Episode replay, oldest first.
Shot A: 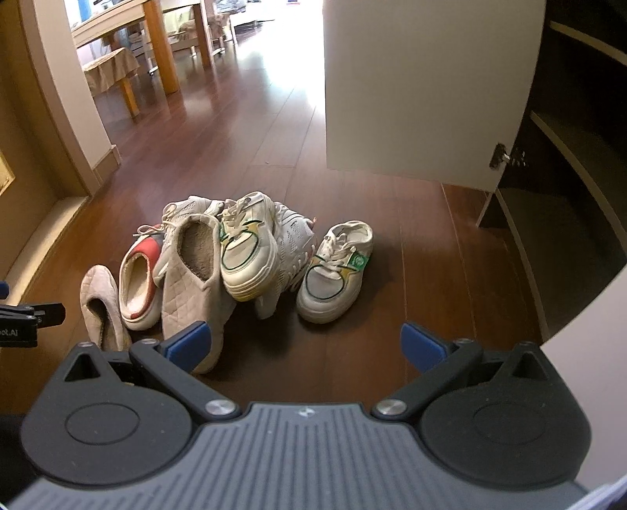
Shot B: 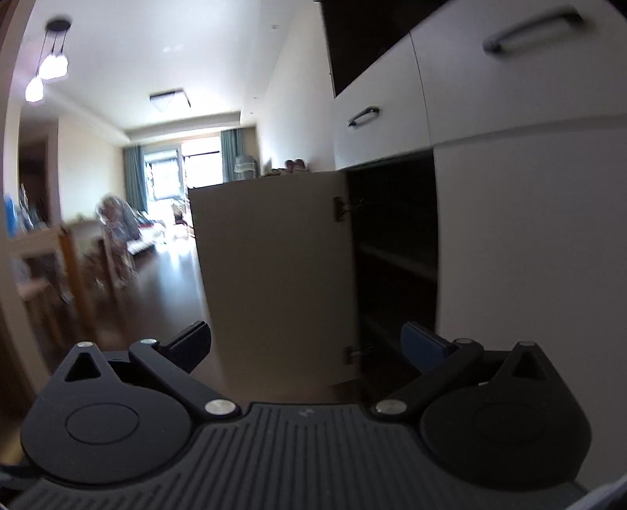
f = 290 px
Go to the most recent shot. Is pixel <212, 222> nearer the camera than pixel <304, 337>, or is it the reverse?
pixel <212, 222>

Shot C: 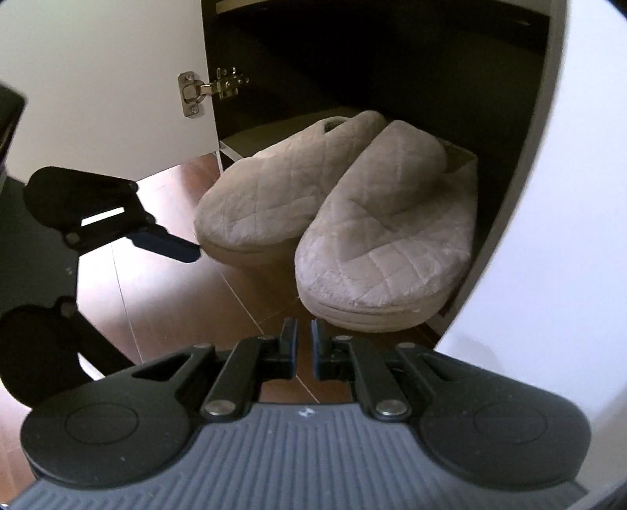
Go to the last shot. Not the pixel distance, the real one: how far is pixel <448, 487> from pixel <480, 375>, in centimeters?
4.0 centimetres

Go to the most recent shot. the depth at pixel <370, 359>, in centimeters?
8.3 centimetres

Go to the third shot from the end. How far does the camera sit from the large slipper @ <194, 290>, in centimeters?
40.0 centimetres

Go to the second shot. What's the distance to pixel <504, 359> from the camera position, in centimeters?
7.5 centimetres

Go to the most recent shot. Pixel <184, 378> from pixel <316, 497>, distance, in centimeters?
4.7 centimetres

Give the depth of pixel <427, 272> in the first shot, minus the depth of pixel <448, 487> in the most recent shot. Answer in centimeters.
51.0 centimetres

